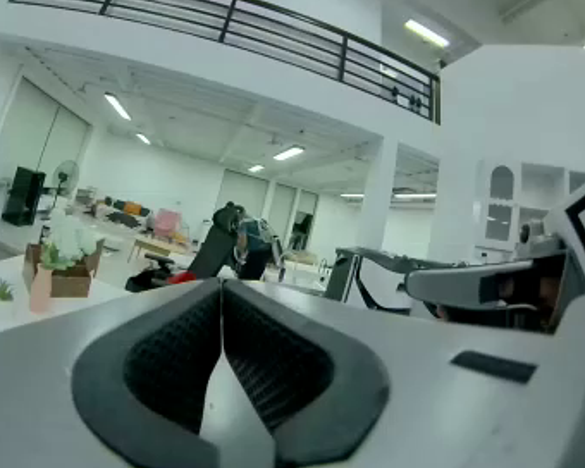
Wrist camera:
Is the point at (420, 52) farther from the camera than the point at (246, 40), or is it the other way around?
=> Of the pair the point at (420, 52) and the point at (246, 40), the one farther out is the point at (420, 52).
The point at (422, 92) — depth (metres)?
=> The point at (422, 92) has a depth from the camera of 3.52 m.
Find how much deeper the point at (176, 157) is than the point at (28, 64) in this image. [metres]
=> The camera's distance to the point at (176, 157) is greater than its distance to the point at (28, 64) by 3.90 m.
How far from the camera would you say the point at (166, 172) is (metres)?
=> From the look of it, the point at (166, 172) is 5.93 m from the camera.
Where along the depth axis is the point at (382, 6), counting from the camera (metres)?
=> From the viewpoint of this photo, the point at (382, 6) is 3.34 m away.
Work out how far the point at (28, 64) is from the point at (382, 6). [metres]
=> The estimated distance from the point at (382, 6) to the point at (28, 64) is 6.13 m.
